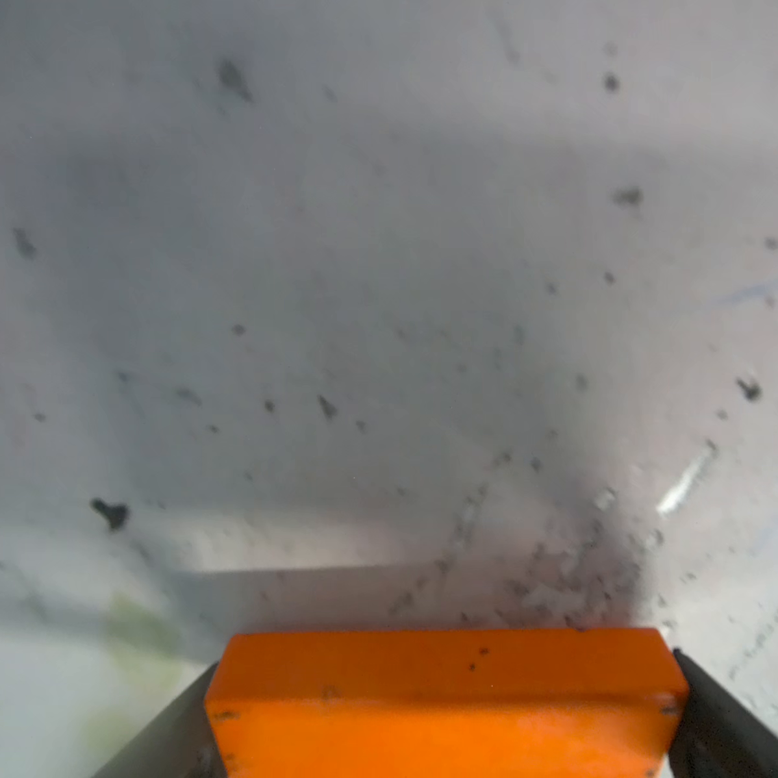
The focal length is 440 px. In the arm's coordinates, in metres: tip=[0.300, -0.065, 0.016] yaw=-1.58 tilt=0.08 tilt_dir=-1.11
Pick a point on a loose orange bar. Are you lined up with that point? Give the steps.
Loose orange bar: at (445, 706)
Spot straight below the gripper: (448, 664)
Error right in the image: about -0.002 m
Error up in the image: about 0.011 m (as if seen from straight overhead; perspective puts the point's pixel below the landing spot)
Image right, in the arm's axes = (cos(yaw), sin(yaw)) = (cos(-1.58), sin(-1.58)) = (-0.009, -1.000)
Image up, in the arm's axes = (-sin(yaw), cos(yaw)) = (1.000, -0.009)
Move = error right * image right + error up * image up = -0.002 * (-0.009, -1.000) + 0.011 * (1.000, -0.009) = (0.011, 0.002) m
New position = tip + move = (0.300, -0.065) + (0.011, 0.002) = (0.311, -0.063) m
Distance to move = sqrt(0.011^2 + 0.002^2) = 0.011 m
Lined up (within 0.02 m)? 0.011 < 0.02, so yes
